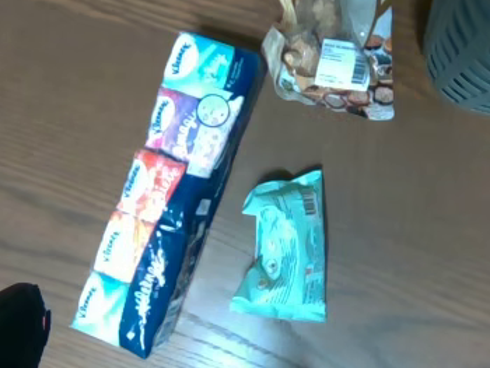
Q: Judged from the camera's view, is the sentence 'the long blue multipack is not on the gripper's left' false or true?
(a) false (b) true
A: a
Q: If the long blue multipack is the target, is a leftward correction in the camera view the wrong move?
(a) yes (b) no
A: b
